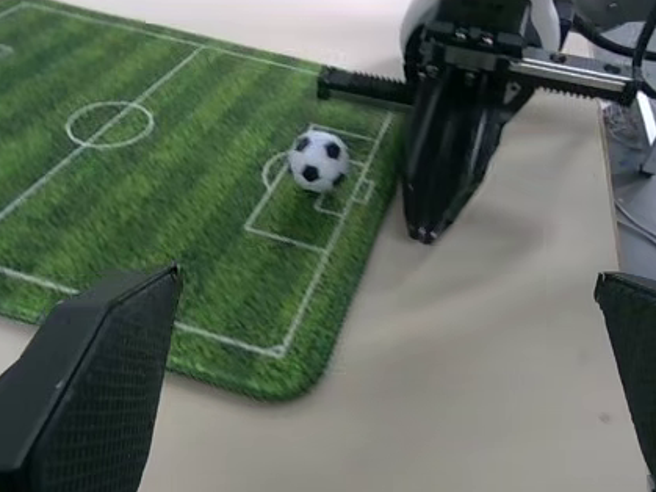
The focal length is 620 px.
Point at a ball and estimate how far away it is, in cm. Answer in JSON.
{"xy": [320, 155], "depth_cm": 21.3}
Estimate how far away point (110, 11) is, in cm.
33.1
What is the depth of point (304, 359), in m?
0.165
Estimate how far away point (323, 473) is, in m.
0.145
